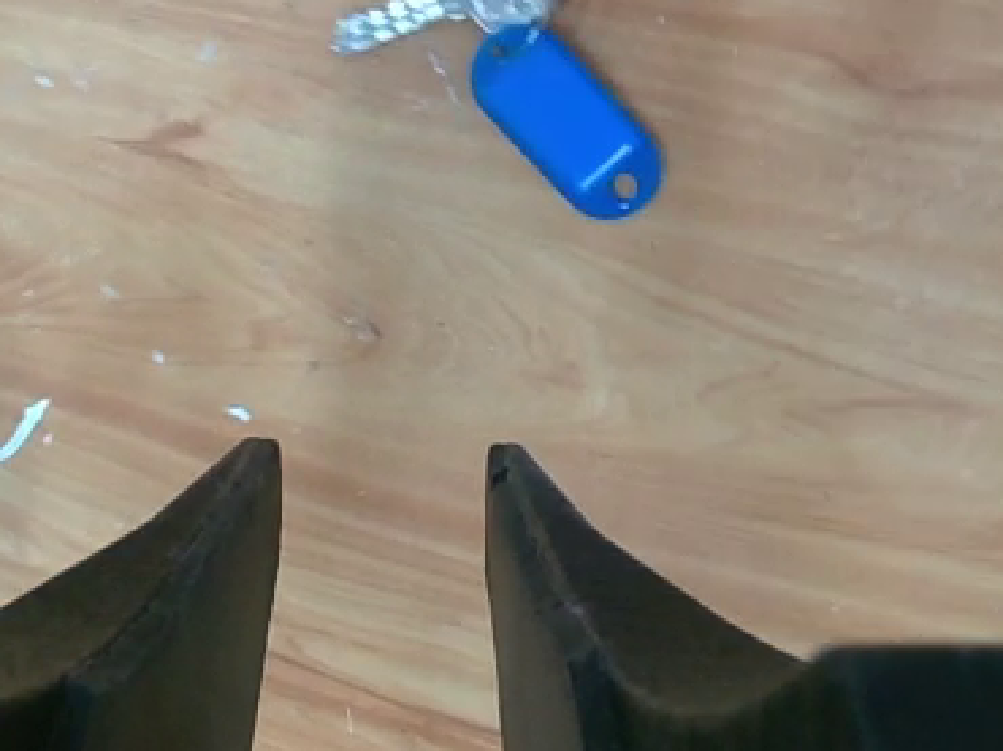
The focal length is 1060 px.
Q: The blue tag — how wide is it in reality?
A: 2 centimetres
Q: If you measured the blue tag with a tape, what would you get along its longest side?
(A) 5 centimetres (B) 1 centimetre (C) 2 centimetres (D) 3 centimetres
A: A
Q: how far away is the blue tag from the camera in this shot
(A) 22 centimetres (B) 47 centimetres
A: A
